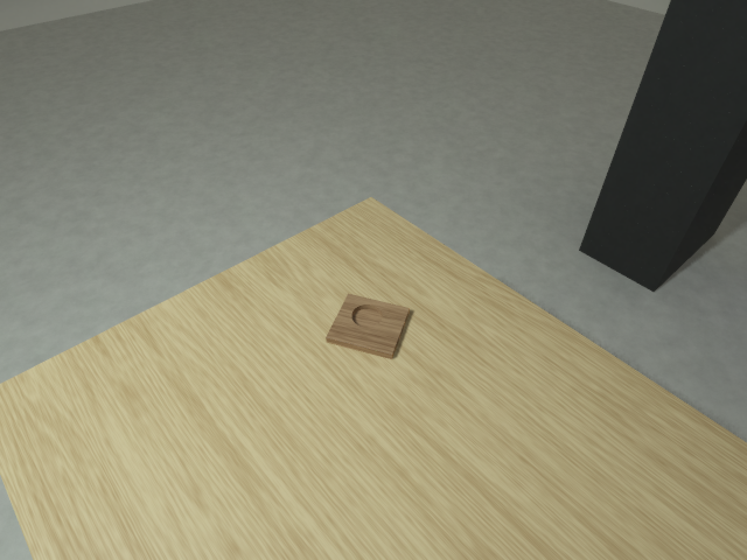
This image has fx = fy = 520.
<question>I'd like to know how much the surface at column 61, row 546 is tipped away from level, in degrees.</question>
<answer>0 deg.</answer>
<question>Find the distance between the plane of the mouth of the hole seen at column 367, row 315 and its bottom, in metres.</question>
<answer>0.01 m.</answer>
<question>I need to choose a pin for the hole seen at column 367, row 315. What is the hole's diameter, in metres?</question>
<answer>0.05 m.</answer>
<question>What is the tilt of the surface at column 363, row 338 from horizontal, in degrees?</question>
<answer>0 deg.</answer>
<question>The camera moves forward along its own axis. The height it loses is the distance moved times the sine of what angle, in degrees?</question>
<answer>44 deg.</answer>
